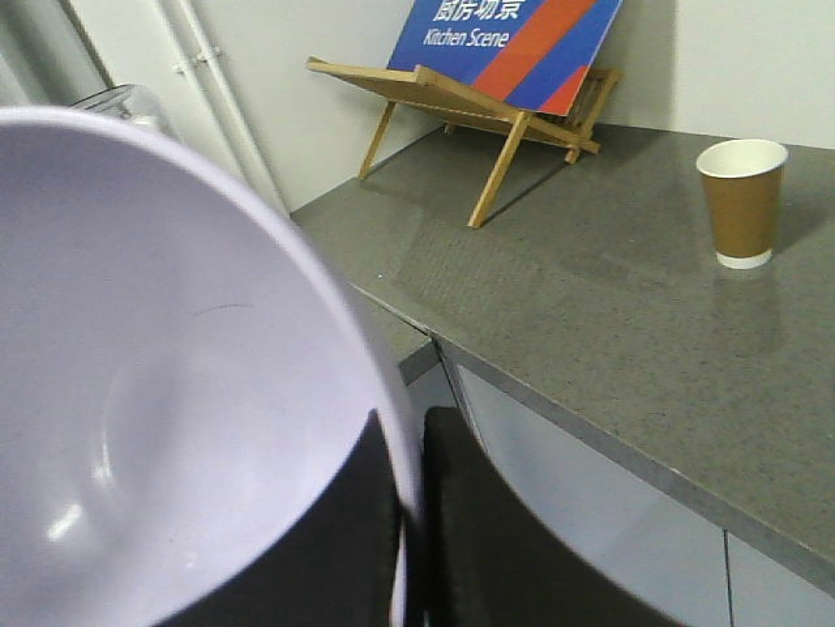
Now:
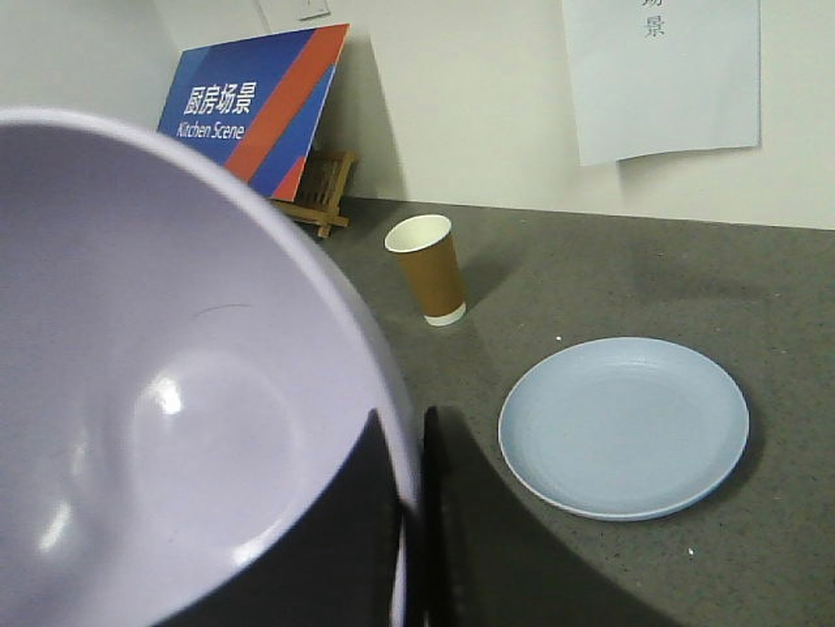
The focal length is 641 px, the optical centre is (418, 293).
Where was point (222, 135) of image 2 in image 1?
[480, 42]
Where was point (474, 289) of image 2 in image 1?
[782, 233]
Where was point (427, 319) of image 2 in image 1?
[723, 259]
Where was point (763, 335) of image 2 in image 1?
out of view
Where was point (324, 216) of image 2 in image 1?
[576, 139]
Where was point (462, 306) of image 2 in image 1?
[769, 250]
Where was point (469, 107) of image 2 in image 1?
[790, 23]
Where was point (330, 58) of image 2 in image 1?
out of view
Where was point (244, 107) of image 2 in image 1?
[511, 13]
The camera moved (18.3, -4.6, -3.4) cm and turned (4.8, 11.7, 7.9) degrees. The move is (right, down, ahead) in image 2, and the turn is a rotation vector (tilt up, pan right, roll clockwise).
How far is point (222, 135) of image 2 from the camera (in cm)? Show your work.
In image 1: (480, 42)
Lens distortion: small
Corrected for the turn = (480, 42) rotated by (-4.8, -11.7, -7.9) degrees = (318, 104)
Disparity in x = 318 - 222 = 96 px
Pixels from centre = 318 - 418 = -100 px
Depth = (focal length * move right - pixels from centre * move ahead) / disparity = (641 * 18.3 - (-100) * (-3.4)) / 96 = (11730.3 - 340) / 96 = 11390.3 / 96 = 118.6 cm
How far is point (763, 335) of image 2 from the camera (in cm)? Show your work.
In image 1: out of view, so can't triangulate
Estimated depth ≈ 67.3 cm
